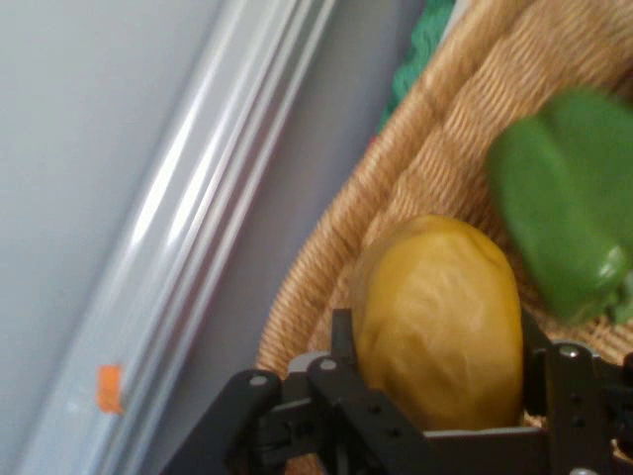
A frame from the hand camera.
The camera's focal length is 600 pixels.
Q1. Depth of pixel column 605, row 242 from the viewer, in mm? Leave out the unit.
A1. 208

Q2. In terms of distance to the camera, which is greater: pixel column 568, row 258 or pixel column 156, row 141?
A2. pixel column 156, row 141

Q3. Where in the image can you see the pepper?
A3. column 563, row 223

